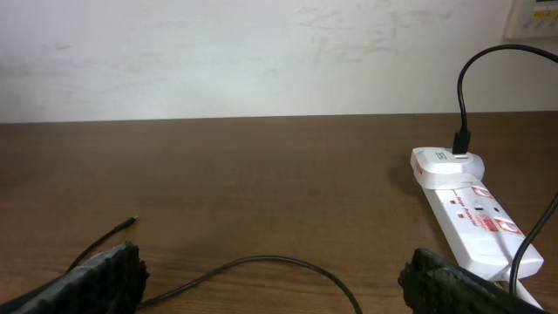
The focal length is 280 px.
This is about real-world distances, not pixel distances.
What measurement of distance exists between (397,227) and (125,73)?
617 millimetres

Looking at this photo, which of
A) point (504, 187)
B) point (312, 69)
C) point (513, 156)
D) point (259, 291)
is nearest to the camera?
point (259, 291)

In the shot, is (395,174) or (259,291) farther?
(395,174)

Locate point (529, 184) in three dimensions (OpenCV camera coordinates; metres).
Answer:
(0.339, 0.038, 0.375)

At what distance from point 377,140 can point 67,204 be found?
1.654ft

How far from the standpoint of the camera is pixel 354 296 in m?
0.258

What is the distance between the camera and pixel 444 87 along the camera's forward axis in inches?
22.10

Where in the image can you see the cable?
[261, 259]

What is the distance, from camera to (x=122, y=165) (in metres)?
0.493

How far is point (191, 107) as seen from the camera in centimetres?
64.5

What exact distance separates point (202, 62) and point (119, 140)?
0.237 m

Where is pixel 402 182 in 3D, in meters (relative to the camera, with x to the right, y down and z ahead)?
(0.177, 0.038, 0.398)

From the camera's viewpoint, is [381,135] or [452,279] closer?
[452,279]

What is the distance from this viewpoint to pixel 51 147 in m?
0.578

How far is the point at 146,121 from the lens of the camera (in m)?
0.663

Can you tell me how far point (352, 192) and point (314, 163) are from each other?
0.293 ft

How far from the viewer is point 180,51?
0.582 m

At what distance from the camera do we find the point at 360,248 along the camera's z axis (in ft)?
0.999
